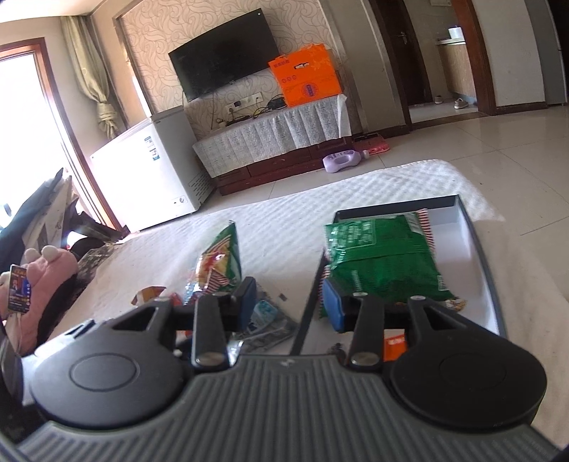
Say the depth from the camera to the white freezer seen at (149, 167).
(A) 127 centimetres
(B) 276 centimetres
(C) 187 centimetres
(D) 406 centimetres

C

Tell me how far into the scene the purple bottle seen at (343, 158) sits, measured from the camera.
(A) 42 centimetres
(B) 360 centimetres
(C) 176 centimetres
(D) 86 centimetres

C

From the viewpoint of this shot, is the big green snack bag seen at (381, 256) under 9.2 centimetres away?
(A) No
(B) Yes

A

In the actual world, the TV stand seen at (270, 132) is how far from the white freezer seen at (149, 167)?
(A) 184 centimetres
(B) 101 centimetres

B

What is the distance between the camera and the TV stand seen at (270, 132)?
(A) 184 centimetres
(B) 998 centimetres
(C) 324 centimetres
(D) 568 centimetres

A

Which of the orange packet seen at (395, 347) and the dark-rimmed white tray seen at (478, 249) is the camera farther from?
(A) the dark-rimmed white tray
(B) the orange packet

A

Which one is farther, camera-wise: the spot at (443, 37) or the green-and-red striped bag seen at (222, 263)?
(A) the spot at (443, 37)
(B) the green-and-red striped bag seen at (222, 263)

A

